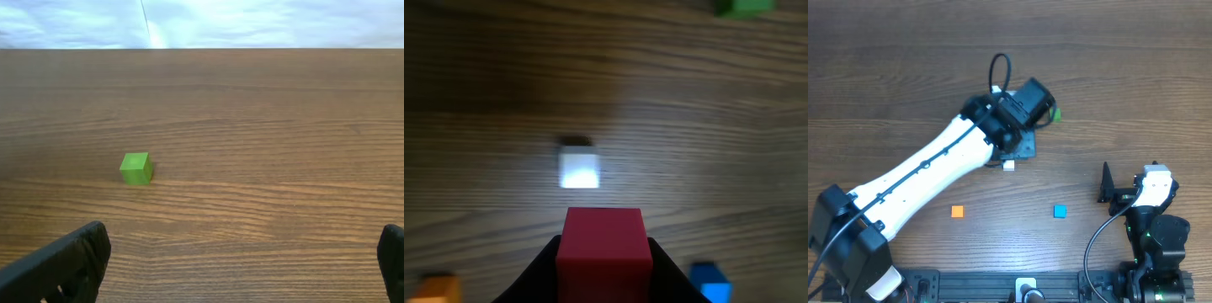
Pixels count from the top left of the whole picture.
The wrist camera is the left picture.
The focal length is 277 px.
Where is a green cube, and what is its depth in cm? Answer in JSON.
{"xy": [135, 166], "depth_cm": 30.9}
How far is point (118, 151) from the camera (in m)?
0.36
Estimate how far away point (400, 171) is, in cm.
32.7
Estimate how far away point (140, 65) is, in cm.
54.8
